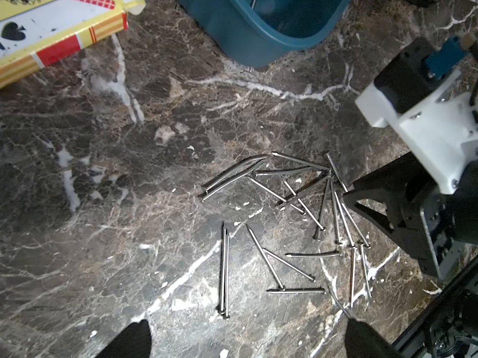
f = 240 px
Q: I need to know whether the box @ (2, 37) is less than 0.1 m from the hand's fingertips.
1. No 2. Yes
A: 1
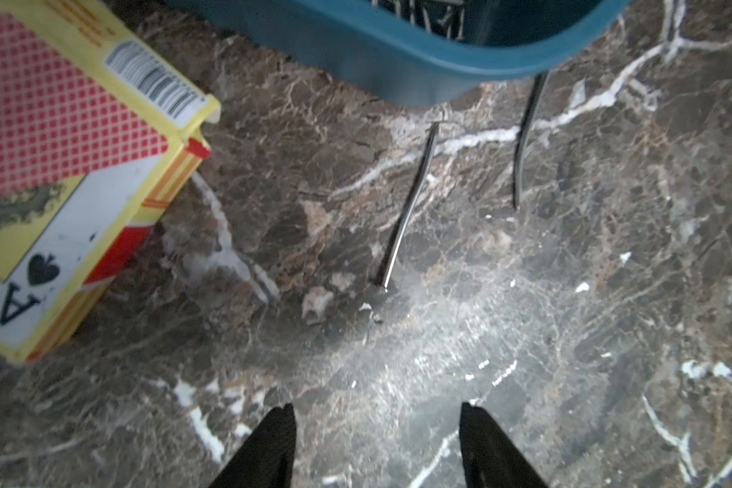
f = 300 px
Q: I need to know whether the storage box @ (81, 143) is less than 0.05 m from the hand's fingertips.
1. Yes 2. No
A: 2
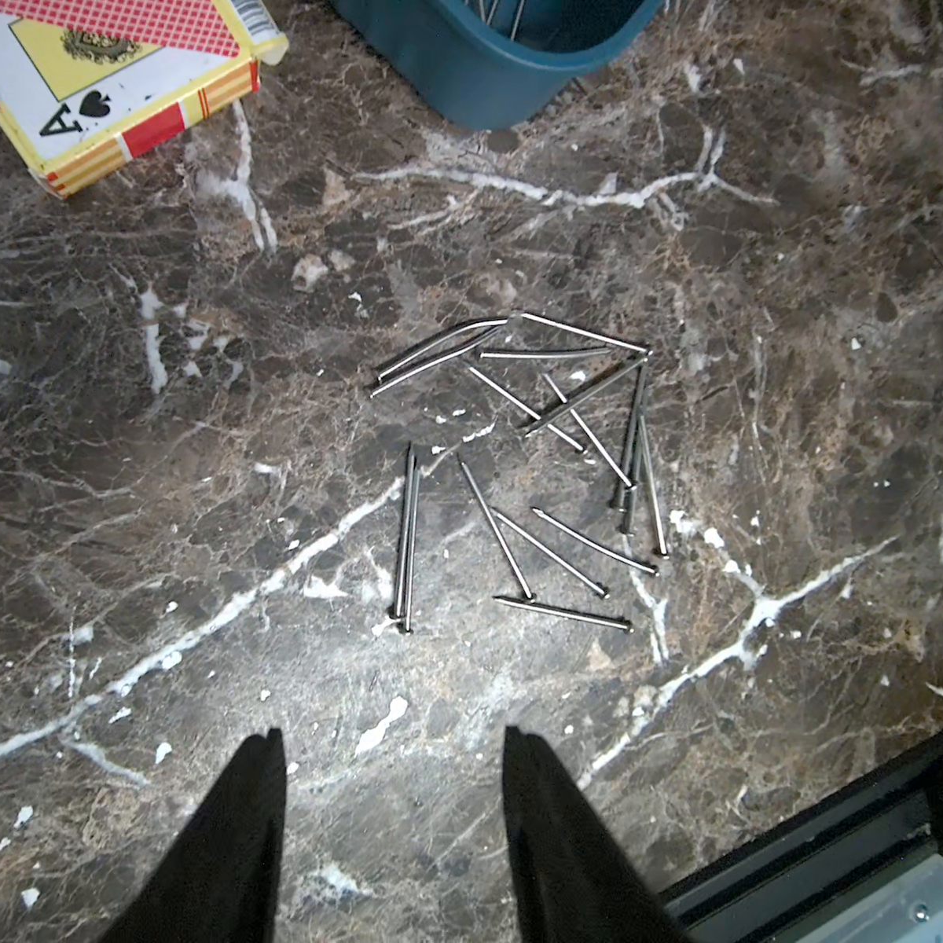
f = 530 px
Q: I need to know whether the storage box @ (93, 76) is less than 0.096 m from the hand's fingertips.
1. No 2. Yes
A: 1
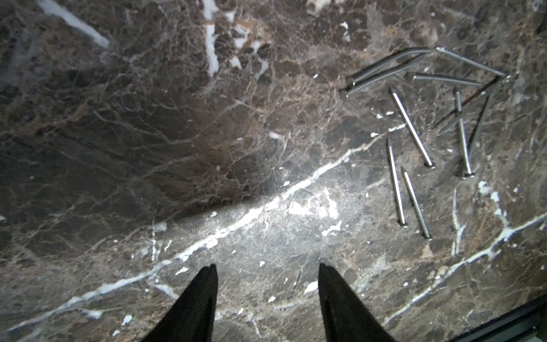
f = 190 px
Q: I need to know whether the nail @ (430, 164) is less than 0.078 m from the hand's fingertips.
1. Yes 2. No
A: 2
